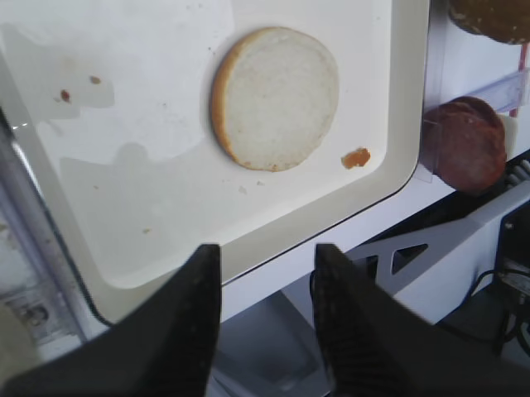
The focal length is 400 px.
The axial distance from the jaws to the stained white tray at pixel column 150, row 165 is 109mm.
The side of the gripper that the stained white tray at pixel column 150, row 165 is on is the left.
The Euclidean distance from the gripper fingertips to the orange crumb at pixel column 356, row 158 is 206mm.
